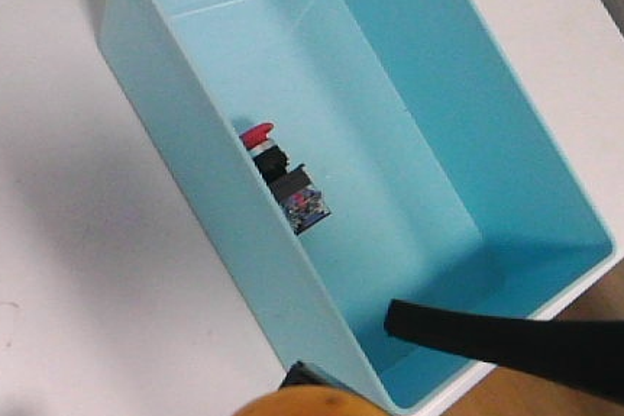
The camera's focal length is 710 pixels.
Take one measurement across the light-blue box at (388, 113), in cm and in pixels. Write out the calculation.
Actual size ≈ 24.5 cm
Edges: (202, 223), (498, 50)
Apparent size = sqrt((498 - 202)^2 + (223 - 50)^2) = 343 px
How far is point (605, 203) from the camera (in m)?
0.67
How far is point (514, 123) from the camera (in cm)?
52.0
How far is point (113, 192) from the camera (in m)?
0.45
